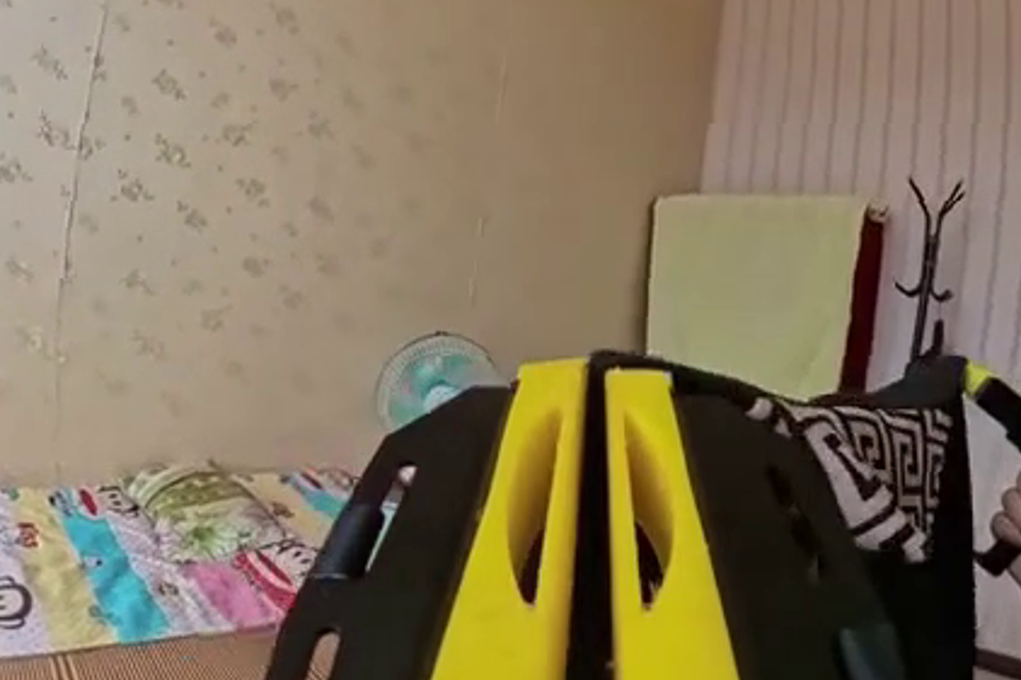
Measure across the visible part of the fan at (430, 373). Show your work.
Real size ≈ 32.9 cm
Endpoints: (376, 397), (483, 351)
Size in pixels = √((483 - 376)² + (397 - 351)²) = 116 px
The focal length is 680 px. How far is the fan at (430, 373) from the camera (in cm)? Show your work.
Distance from the camera = focal length × real size / size in pixels = 680 × 32.9 / 116 = 192.9 cm
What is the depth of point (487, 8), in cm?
212.1
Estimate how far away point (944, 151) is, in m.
2.492
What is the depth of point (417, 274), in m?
2.132
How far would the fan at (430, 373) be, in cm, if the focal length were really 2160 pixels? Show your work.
Distance from the camera = focal length × real size / size in pixels = 2160 × 32.9 / 116 = 612.6 cm
